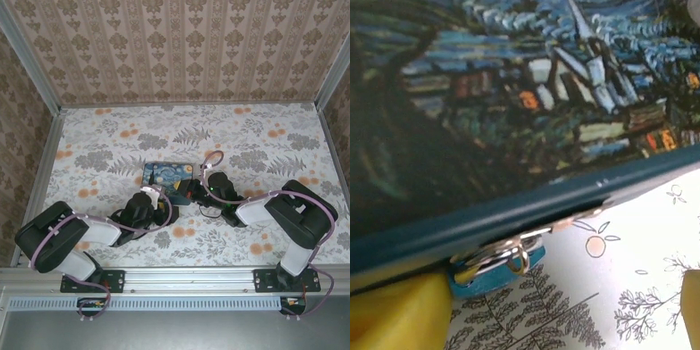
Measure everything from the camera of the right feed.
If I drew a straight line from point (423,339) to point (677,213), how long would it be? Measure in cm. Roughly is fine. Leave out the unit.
11

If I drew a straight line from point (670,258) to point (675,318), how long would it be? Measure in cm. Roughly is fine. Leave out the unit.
2

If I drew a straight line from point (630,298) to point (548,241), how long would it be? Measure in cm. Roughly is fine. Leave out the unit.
4

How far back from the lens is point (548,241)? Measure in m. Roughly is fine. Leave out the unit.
0.12

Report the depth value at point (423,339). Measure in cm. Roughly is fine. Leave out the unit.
8

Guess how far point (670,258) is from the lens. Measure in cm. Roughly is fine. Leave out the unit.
14

